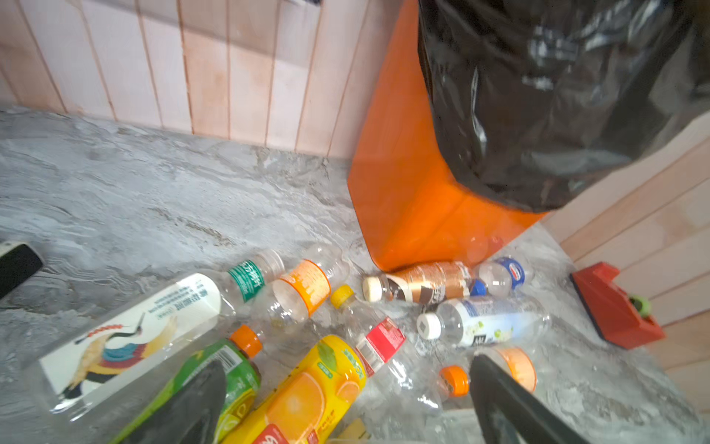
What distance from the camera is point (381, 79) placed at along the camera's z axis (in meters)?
0.384

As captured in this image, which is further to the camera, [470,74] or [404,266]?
[404,266]

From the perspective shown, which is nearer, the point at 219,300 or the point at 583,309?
the point at 219,300

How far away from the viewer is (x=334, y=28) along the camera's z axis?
0.428 metres

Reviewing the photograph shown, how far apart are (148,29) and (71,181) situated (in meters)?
0.237

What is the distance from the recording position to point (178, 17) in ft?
1.232

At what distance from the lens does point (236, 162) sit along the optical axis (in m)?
0.454

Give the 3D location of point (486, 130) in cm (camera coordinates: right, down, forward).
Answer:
(12.4, -8.3, 22.1)

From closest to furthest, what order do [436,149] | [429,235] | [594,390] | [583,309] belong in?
[436,149] → [429,235] → [594,390] → [583,309]

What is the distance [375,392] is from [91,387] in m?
0.253

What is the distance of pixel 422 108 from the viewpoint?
28.7 centimetres

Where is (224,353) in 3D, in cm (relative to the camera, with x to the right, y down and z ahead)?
(-10.4, 9.7, 20.9)

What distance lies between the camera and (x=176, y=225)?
339mm

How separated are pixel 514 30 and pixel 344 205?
33.4 cm

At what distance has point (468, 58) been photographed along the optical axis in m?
0.216

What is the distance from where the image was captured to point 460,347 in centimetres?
32.9

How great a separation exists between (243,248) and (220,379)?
11.00 inches

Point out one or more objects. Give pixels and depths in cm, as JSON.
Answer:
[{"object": "yellow orange-drink bottle", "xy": [307, 392], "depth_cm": 21.6}, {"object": "red tape dispenser", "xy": [615, 307], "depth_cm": 47.2}]
